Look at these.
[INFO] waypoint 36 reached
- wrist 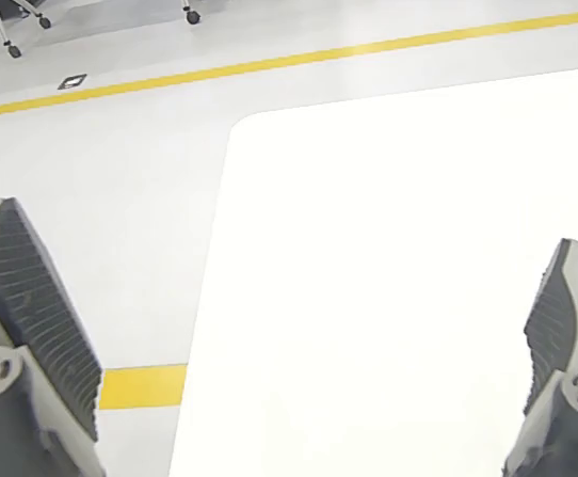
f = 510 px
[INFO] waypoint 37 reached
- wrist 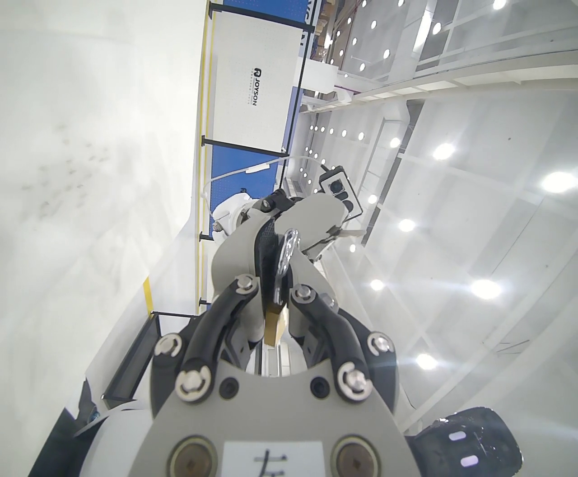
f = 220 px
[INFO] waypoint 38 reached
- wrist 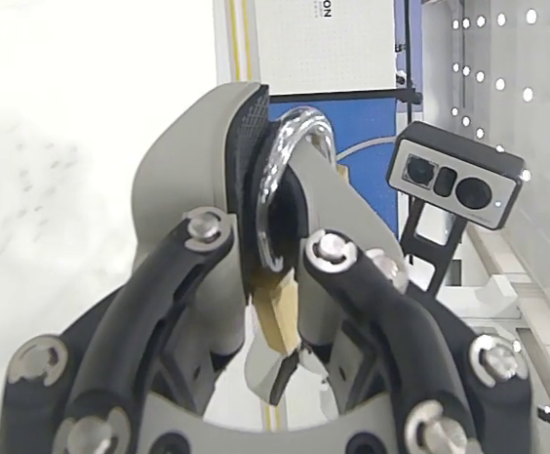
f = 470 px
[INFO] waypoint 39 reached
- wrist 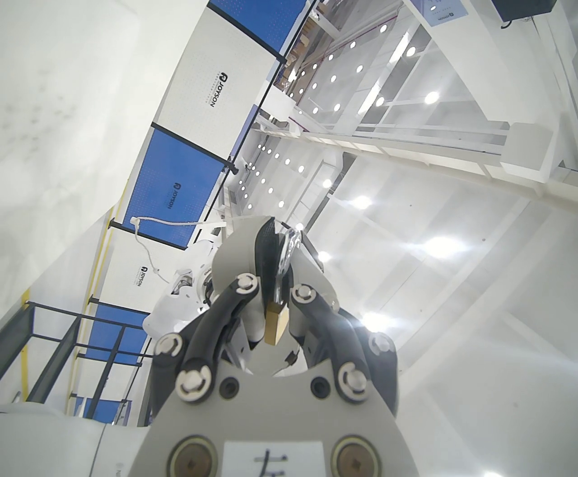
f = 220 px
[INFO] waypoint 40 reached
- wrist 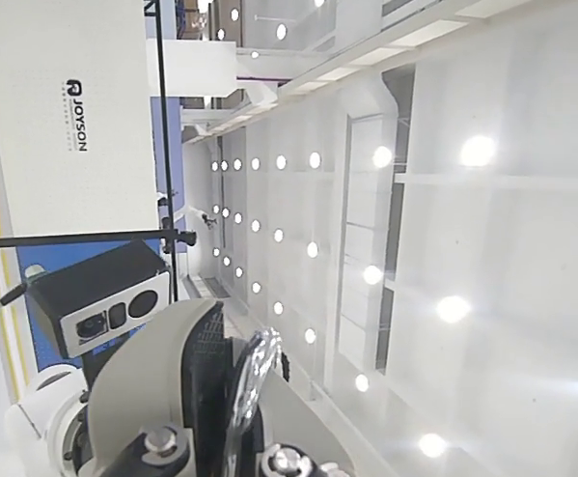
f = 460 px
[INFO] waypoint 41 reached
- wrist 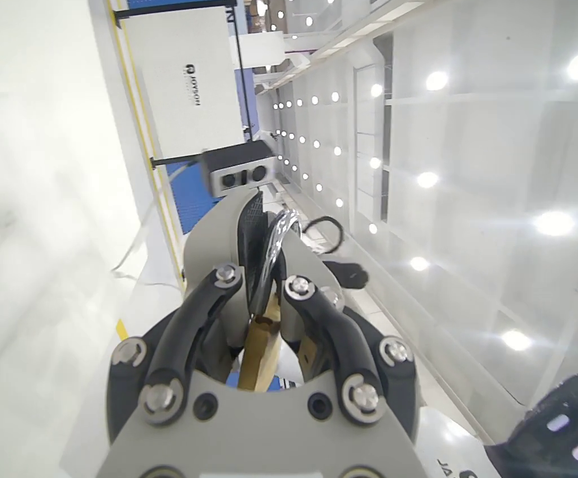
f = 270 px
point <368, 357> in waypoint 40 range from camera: 9.63 m.
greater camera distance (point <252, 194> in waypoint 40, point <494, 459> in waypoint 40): Point <252, 194> in waypoint 40.
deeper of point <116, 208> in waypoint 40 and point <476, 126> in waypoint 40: Point <476, 126> in waypoint 40.
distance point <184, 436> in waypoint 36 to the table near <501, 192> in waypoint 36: 0.29 m.
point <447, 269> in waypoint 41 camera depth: 7.73 m.
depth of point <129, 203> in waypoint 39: 2.96 m.
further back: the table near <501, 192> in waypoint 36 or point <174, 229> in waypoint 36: Point <174, 229> in waypoint 36.
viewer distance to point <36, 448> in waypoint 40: 0.30 m.
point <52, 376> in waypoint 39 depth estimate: 1.45 m.
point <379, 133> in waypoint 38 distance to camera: 3.12 m.
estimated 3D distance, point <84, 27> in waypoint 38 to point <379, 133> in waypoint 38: 2.95 m.
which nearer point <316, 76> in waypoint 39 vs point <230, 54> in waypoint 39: Point <230, 54> in waypoint 39.
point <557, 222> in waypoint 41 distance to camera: 5.26 m.
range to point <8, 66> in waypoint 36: 2.79 m.
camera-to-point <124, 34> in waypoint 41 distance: 2.32 m.
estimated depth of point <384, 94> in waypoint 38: 2.99 m.
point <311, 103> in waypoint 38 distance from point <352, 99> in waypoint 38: 0.28 m.
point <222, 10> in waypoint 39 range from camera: 2.17 m.
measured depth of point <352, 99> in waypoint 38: 3.07 m.
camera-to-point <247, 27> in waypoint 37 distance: 2.26 m.
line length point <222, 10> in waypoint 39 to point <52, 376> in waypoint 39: 3.73 m.
